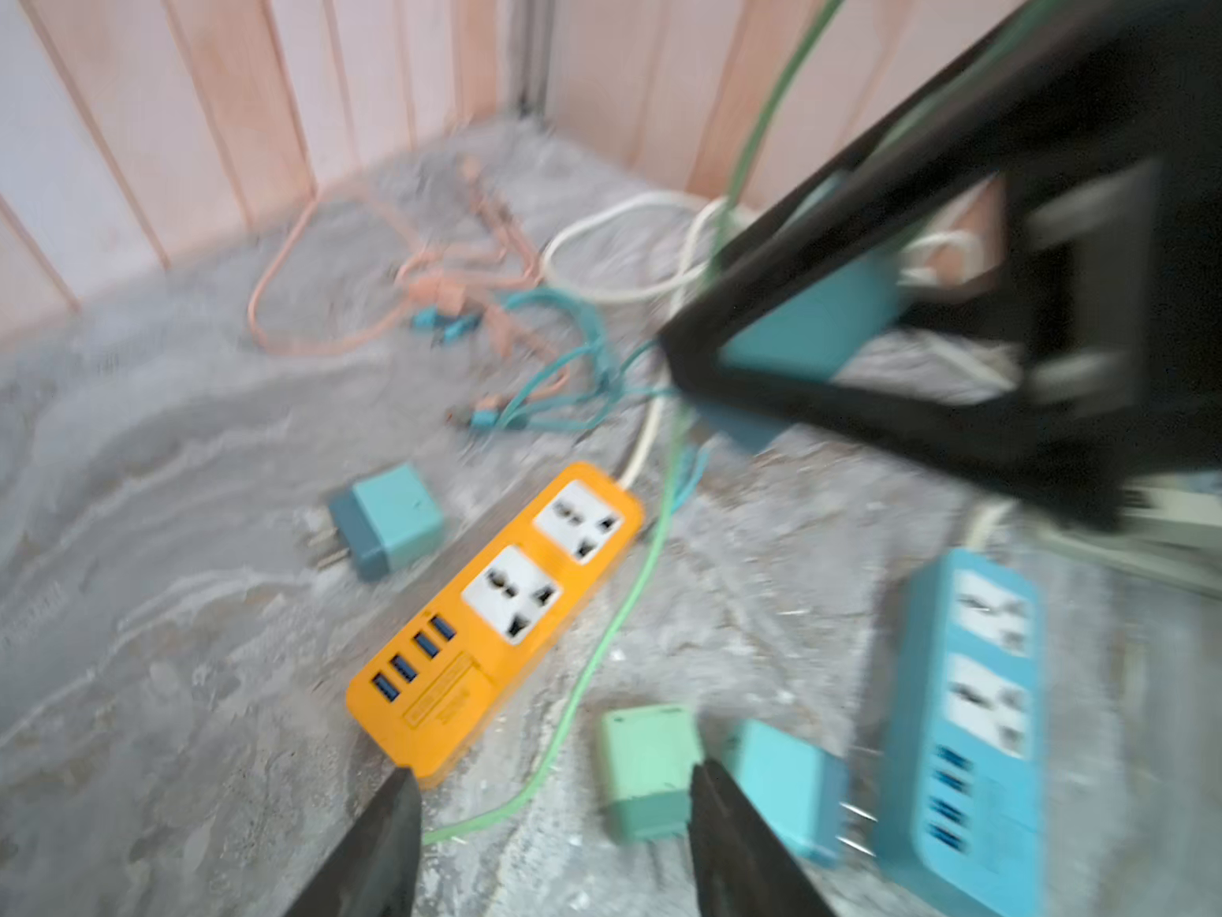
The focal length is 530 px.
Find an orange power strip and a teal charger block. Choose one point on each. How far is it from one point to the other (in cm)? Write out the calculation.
Orange power strip: pixel (446, 672), depth ≈ 21.7 cm
Teal charger block: pixel (793, 777), depth ≈ 21.6 cm
Difference in the image plane ≈ 14.7 cm
Depth difference = 21.7 - 21.6 = 0.1 cm
Distance = √(difference in the image plane² + depth difference²) = √(14.7² + 0.1²) = 14.7 cm
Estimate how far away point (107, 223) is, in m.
0.347
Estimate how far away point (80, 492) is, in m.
0.269
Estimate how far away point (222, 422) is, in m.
0.301
